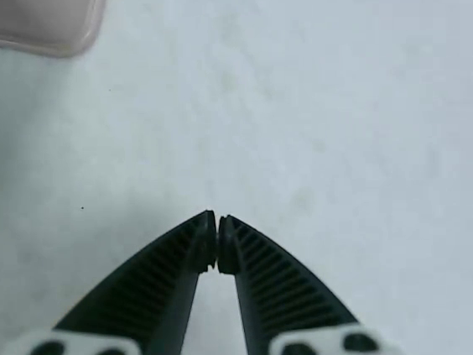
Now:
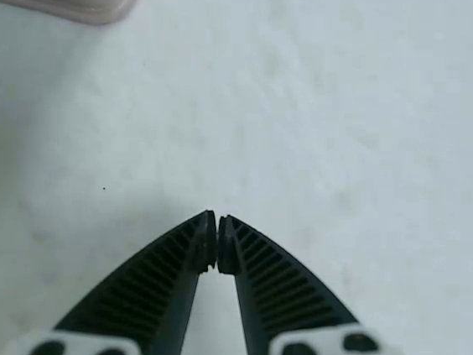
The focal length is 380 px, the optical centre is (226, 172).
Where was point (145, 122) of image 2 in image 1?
[115, 143]
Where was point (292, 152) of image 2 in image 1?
[251, 161]
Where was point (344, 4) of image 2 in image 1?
[289, 21]
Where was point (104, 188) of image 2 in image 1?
[81, 208]
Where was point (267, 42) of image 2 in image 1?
[222, 61]
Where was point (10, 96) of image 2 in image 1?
out of view
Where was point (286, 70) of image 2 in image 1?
[240, 86]
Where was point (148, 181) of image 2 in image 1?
[122, 198]
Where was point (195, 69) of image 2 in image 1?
[157, 91]
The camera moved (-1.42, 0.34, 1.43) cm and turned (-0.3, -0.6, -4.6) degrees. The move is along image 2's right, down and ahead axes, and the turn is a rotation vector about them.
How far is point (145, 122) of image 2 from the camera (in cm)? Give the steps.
Match in image 1: (115, 143)
Lens distortion: small
Without the rotation = (115, 143) rotated by (0.3, 0.6, 4.6) degrees = (122, 132)
Shift in x = 122 - 145 = -23 px
Pixels from centre = 122 - 226 = -104 px
Depth = (focal length × move right - pixels from centre × move ahead) / shift = (380 × (-1.42) - (-104) × 1.43) / (-23) = (-539.6 - (-148.72)) / (-23) = -390.88 / (-23) = 17.0 cm
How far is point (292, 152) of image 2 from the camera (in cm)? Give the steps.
Match in image 1: (251, 161)
Lens distortion: small
Without the rotation = (251, 161) rotated by (0.3, 0.6, 4.6) degrees = (256, 161)
Shift in x = 256 - 292 = -36 px
Pixels from centre = 256 - 226 = 30 px
Depth = (focal length × move right - pixels from centre × move ahead) / shift = (380 × (-1.42) - 30 × 1.43) / (-36) = (-539.6 - 42.9) / (-36) = -582.5 / (-36) = 16.2 cm
